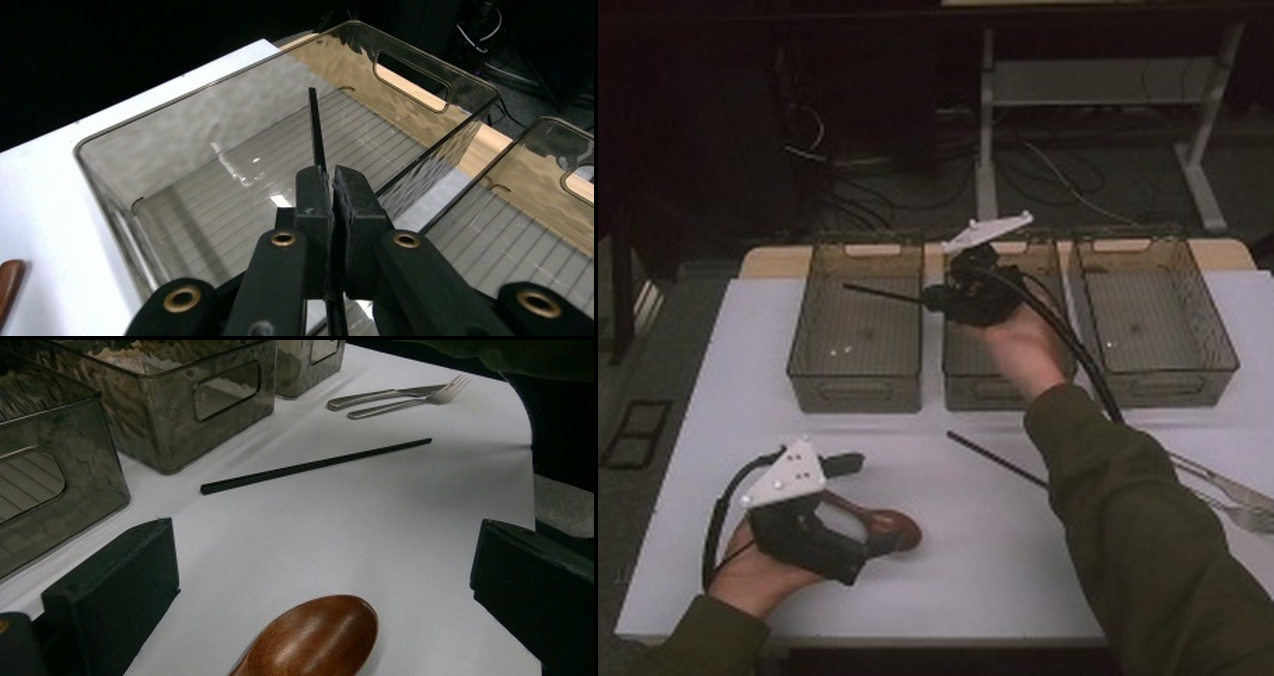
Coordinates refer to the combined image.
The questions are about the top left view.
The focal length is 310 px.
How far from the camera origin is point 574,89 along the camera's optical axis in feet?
3.529

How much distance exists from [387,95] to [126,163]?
9.60 inches

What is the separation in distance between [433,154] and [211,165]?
7.39 inches

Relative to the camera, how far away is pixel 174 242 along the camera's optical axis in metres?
0.236

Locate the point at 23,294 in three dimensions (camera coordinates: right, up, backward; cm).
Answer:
(-19.6, -9.1, -21.8)

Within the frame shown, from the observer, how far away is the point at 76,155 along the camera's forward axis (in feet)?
0.624

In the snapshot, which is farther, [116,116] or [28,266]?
[116,116]

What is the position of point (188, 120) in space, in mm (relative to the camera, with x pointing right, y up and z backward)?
(-87, 38, -244)

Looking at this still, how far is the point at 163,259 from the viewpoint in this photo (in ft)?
0.743

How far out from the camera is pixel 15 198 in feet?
0.887

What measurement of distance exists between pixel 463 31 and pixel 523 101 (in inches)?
15.35

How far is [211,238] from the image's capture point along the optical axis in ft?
0.776

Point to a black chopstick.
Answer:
(318,129)

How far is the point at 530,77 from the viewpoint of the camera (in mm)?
1271

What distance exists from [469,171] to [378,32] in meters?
0.149

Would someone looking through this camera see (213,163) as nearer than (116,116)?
Yes

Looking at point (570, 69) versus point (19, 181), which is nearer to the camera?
point (19, 181)

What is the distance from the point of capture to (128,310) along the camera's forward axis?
8.19 inches
